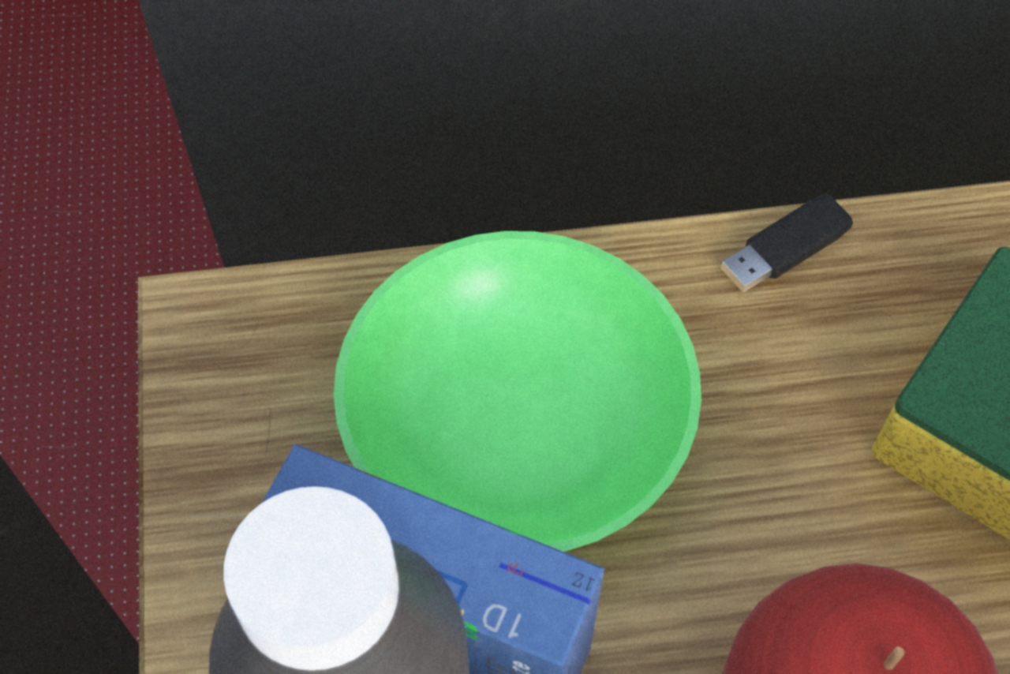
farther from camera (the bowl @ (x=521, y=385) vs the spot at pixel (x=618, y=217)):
The spot at pixel (x=618, y=217).
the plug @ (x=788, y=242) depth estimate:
18.6 in.
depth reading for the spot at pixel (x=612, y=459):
17.2 in.
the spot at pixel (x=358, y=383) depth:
17.1 in.
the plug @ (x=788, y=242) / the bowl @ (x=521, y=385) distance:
4.1 in.
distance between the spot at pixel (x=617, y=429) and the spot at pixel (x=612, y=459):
0.4 in.
